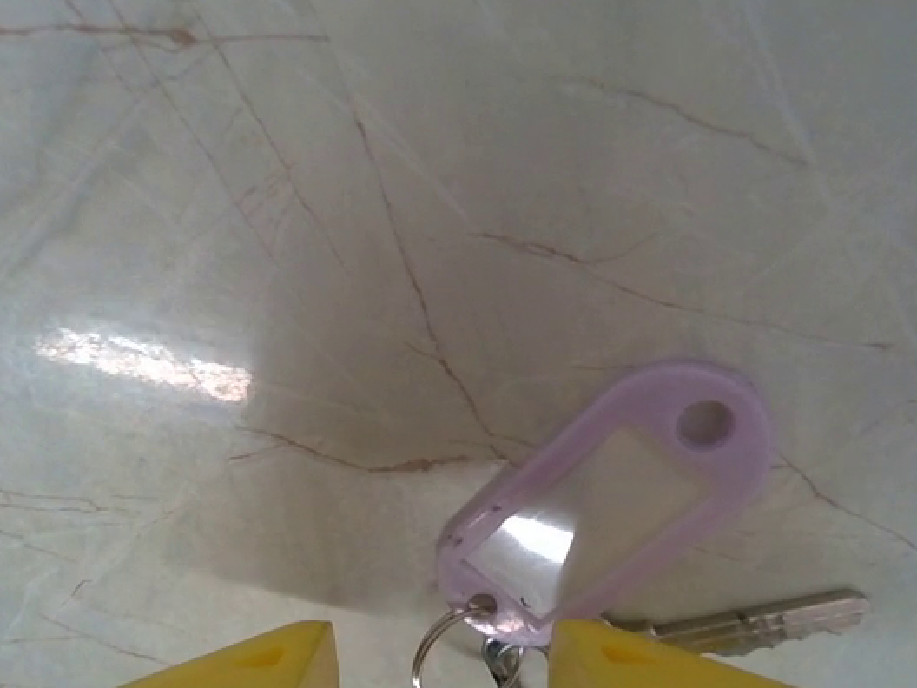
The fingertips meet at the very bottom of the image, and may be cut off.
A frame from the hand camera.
What's the left-right separation from the fingertips to the tiny lilac-headed silver key at (x=733, y=631)? [metres] Format: JSON Use signs: + is right.
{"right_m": 0.042}

